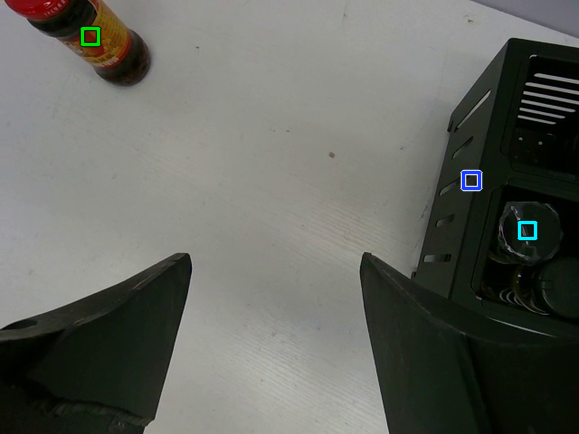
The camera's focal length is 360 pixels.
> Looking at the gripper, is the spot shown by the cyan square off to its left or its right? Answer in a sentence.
For the spot shown by the cyan square, it's right.
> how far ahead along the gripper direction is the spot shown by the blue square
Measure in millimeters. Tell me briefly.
Approximately 94 mm.
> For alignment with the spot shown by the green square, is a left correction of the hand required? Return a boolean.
true
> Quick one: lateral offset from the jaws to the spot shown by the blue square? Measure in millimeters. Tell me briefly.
Roughly 130 mm to the right.
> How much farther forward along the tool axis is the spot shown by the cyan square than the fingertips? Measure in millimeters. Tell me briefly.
Close to 55 mm.
